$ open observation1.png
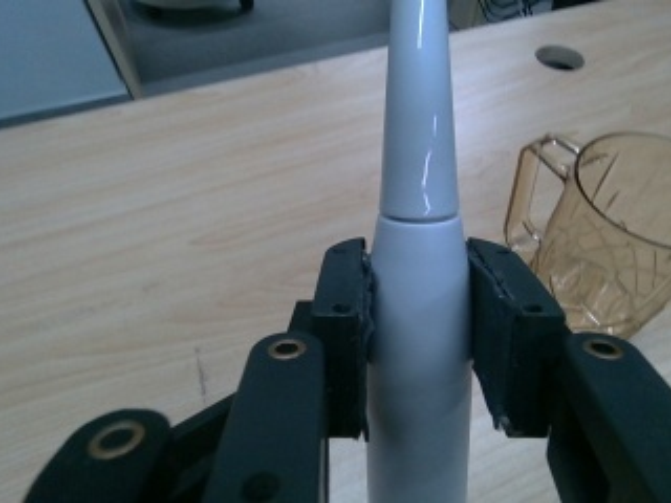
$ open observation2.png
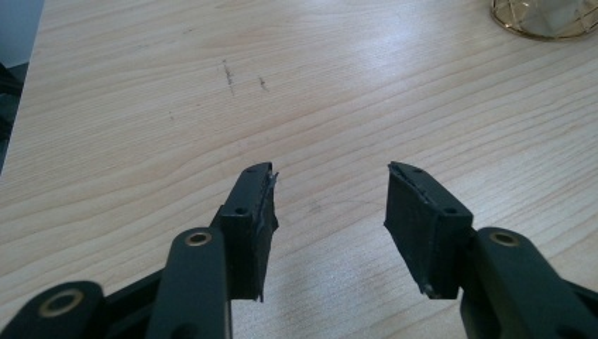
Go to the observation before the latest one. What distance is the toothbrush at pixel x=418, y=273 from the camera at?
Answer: 88 mm
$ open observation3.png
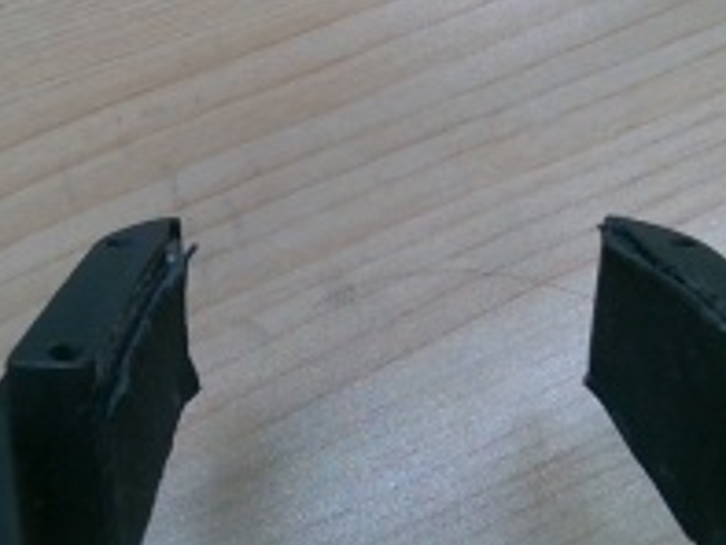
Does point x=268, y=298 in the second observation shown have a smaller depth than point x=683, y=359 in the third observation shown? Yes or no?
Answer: no
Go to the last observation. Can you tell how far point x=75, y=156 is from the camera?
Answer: 155 mm
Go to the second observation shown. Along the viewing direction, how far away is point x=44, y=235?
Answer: 157 mm
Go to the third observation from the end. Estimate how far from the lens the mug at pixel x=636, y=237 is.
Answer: 176 mm
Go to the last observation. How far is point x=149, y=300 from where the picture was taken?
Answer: 83 mm
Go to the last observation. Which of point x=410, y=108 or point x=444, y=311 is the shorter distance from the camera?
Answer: point x=444, y=311
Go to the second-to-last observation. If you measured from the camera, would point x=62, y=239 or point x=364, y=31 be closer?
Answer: point x=62, y=239
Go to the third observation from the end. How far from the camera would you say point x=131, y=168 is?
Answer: 360 mm
